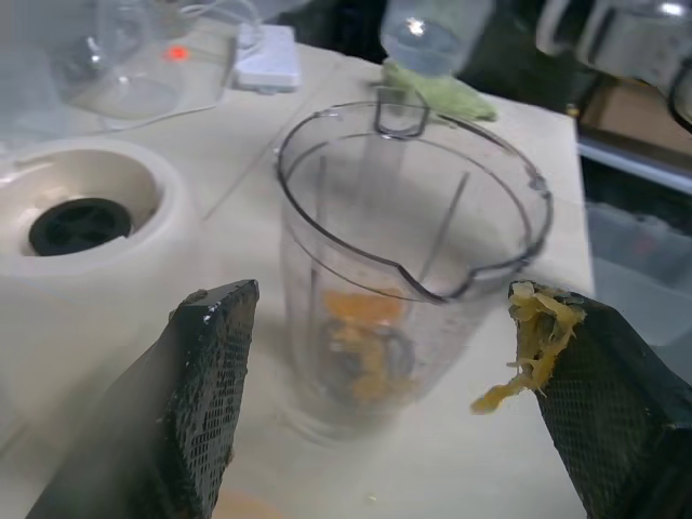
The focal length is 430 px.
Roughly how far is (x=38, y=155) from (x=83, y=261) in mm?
71

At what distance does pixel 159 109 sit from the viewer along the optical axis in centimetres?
51.0

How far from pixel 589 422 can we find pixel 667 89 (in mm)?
265

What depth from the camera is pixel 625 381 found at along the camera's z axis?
64 mm

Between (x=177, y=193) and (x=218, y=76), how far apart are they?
1.496 ft

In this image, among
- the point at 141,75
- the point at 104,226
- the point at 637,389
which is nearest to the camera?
the point at 637,389

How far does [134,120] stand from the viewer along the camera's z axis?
50.4 centimetres

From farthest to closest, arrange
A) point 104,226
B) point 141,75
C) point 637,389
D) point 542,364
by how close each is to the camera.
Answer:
point 141,75
point 104,226
point 542,364
point 637,389

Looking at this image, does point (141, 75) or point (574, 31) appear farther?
point (141, 75)

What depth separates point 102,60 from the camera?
1.586ft

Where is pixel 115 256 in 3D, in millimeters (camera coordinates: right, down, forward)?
(-104, -2, 190)

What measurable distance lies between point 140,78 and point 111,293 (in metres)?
0.411

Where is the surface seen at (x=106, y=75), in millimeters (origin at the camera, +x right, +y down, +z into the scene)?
(-276, -214, 483)

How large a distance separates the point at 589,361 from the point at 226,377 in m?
0.064

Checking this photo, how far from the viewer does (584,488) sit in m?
0.073

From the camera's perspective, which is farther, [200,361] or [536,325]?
[536,325]

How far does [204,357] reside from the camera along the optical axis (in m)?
0.066

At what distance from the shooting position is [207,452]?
6.6 centimetres

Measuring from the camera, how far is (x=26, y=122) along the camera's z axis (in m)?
0.390

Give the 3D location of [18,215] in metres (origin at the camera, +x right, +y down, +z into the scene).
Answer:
(-0.155, -0.021, 0.198)

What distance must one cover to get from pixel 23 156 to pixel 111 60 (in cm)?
34.5

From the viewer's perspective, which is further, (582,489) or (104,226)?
(104,226)

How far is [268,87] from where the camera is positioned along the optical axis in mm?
590
